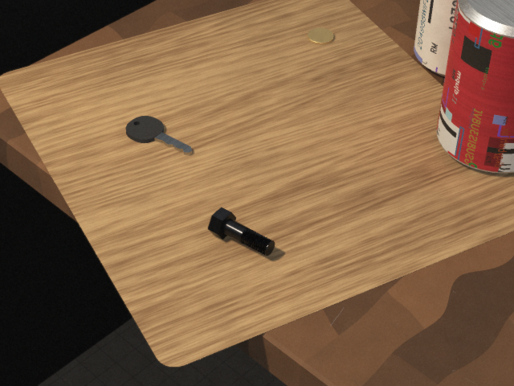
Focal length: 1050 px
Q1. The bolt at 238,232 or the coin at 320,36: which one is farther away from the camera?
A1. coin

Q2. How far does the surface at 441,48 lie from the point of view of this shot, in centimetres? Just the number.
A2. 72.8

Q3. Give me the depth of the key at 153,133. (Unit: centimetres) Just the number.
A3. 69.5

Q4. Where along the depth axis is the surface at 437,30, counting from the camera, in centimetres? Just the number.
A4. 72.2

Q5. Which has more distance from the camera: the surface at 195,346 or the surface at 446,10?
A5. surface at 446,10

